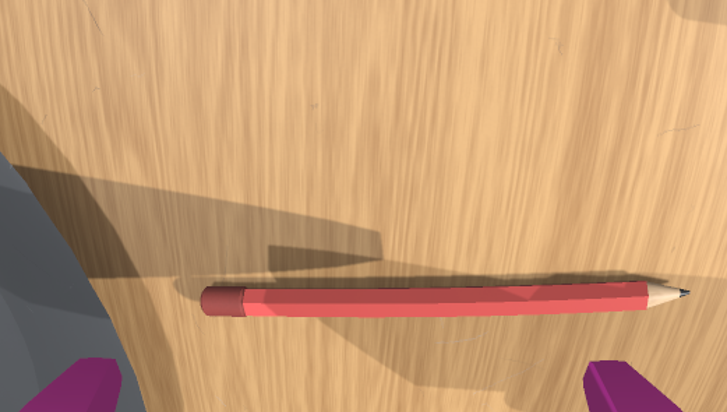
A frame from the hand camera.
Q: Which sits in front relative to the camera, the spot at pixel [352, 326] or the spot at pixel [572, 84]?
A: The spot at pixel [572, 84]
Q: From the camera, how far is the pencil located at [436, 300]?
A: 6.0 inches
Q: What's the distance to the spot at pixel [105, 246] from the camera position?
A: 6.7 inches
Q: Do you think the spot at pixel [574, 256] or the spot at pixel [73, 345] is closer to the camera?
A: The spot at pixel [574, 256]
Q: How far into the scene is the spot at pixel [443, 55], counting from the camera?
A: 5.2 inches
